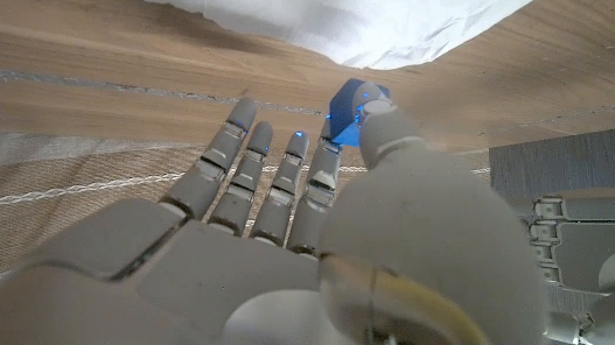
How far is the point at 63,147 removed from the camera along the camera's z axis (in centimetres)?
42.1

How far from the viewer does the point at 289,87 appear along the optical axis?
0.26m

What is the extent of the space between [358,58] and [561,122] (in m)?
0.42

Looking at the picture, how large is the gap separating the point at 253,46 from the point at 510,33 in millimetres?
178

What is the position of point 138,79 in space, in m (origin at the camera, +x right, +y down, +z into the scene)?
(-0.156, -0.079, 0.228)

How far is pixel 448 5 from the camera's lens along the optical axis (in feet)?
0.53

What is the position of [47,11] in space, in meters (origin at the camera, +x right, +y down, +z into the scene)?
(-0.151, -0.087, 0.140)

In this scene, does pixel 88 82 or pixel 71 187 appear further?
pixel 71 187

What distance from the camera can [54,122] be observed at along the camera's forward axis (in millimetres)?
341

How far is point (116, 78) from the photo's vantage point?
0.734ft

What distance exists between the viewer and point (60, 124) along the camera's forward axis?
34.7 centimetres

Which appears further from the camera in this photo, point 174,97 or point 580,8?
point 174,97

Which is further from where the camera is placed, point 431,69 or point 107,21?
point 431,69

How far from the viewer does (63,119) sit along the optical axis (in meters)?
0.33

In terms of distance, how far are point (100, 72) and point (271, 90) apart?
0.498 ft

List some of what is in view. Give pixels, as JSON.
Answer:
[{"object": "blue block", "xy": [348, 113]}]

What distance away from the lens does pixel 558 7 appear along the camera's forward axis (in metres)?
0.17

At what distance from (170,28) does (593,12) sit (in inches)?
10.28
